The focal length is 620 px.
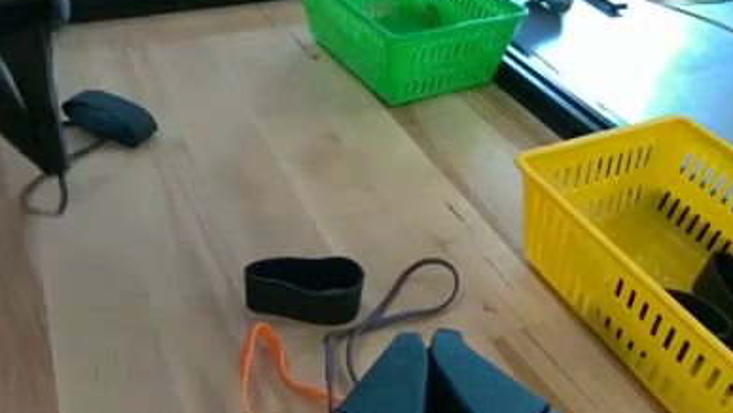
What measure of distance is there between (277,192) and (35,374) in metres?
0.154

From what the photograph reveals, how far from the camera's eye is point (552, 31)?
2650mm

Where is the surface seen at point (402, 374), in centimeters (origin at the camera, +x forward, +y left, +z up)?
(8.3, -0.5, -2.3)

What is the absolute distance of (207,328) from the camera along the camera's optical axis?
27.1cm

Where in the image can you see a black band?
(110, 116)

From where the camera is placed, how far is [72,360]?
25.3cm

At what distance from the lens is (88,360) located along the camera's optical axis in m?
0.254

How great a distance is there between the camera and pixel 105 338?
0.264 m

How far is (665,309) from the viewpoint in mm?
226

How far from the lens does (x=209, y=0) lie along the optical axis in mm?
543

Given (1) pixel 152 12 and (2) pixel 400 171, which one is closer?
(2) pixel 400 171

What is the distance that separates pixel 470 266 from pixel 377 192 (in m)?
0.074

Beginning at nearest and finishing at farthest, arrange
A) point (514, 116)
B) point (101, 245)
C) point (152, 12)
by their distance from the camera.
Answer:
point (101, 245)
point (514, 116)
point (152, 12)

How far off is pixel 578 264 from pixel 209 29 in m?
0.365

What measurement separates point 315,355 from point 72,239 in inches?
5.61

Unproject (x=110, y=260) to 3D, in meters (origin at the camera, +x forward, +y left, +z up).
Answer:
(0.300, 0.125, -0.027)

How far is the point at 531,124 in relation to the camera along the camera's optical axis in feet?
1.391

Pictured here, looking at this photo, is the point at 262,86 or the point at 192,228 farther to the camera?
the point at 262,86
